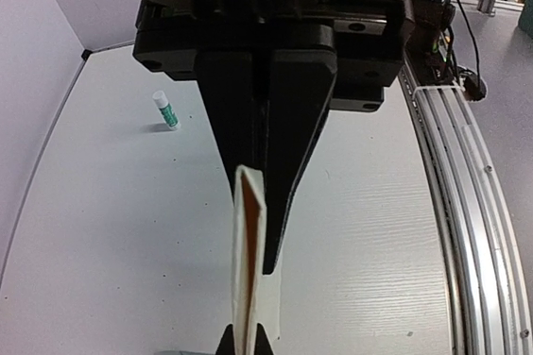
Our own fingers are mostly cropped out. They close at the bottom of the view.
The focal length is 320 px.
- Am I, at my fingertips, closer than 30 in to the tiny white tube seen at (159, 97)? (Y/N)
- Y.
